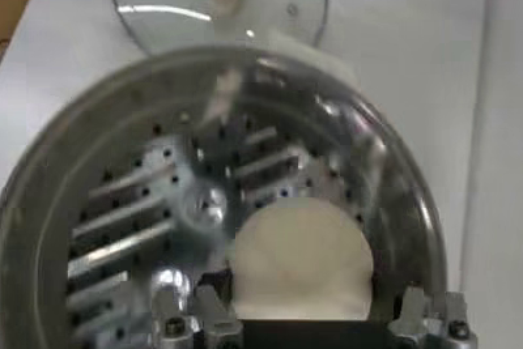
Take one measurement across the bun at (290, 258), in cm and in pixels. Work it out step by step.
Physical size ≈ 7.4 cm
Endpoints: (233, 258), (371, 258)
Size in pixels = 371 − 233 = 138 px
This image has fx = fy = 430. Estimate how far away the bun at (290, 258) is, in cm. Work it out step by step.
Distance = focal length × physical size ÷ size in pixels = 430 × 7.4 ÷ 138 = 23.1 cm
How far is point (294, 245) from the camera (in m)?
0.226
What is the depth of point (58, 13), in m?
0.514
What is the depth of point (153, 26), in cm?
53.3
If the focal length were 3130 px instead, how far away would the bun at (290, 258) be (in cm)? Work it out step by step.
Distance = focal length × physical size ÷ size in pixels = 3130 × 7.4 ÷ 138 = 167.8 cm
